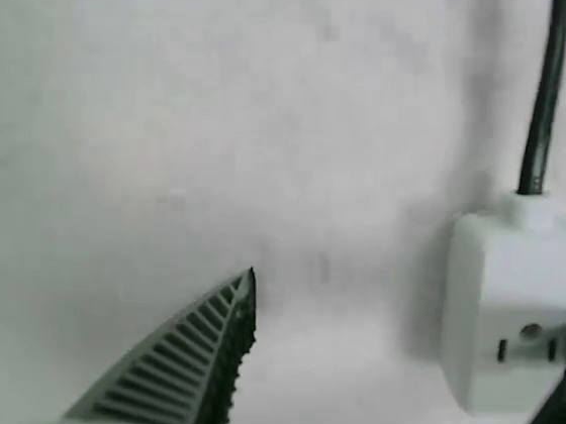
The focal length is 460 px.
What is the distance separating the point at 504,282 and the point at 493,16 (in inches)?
2.52

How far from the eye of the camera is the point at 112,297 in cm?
14.3

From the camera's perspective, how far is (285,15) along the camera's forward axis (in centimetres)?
11.4

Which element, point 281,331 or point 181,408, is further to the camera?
point 281,331

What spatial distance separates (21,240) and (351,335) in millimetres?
104

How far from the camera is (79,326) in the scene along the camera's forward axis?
147 mm

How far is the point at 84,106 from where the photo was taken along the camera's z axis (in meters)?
0.125

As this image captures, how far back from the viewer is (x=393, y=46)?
11.4 centimetres

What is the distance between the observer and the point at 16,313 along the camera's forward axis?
147 millimetres

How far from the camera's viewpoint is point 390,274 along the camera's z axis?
13.3cm

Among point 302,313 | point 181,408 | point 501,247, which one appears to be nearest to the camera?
point 181,408

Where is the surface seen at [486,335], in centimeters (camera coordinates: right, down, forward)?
(5.1, 3.1, 11.4)

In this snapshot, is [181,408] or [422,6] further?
[422,6]

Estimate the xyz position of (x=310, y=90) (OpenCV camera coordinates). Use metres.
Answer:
(0.007, -0.032, 0.119)

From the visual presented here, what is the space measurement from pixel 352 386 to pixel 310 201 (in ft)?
0.205

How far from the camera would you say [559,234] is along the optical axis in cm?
10.8

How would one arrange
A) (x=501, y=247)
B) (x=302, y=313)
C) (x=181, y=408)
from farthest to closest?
1. (x=302, y=313)
2. (x=501, y=247)
3. (x=181, y=408)

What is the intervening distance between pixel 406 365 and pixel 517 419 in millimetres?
39

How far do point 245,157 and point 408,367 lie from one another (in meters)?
0.082

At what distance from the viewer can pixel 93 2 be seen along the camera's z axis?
0.382ft

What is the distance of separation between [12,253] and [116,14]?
79 millimetres

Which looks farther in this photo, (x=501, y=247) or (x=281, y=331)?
(x=281, y=331)

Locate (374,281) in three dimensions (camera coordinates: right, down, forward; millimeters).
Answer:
(27, 20, 134)
